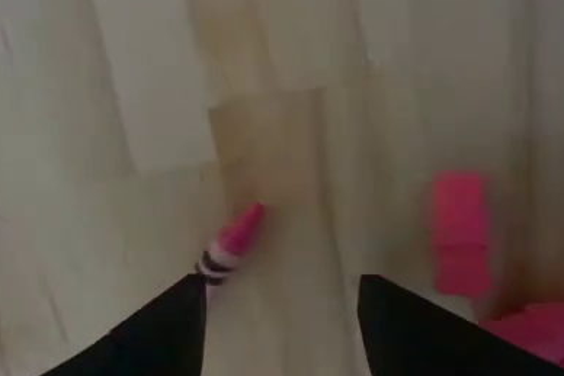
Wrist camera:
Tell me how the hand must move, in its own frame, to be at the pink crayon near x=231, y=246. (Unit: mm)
You'd move 14 mm to the left, 10 mm up and 5 mm forward.
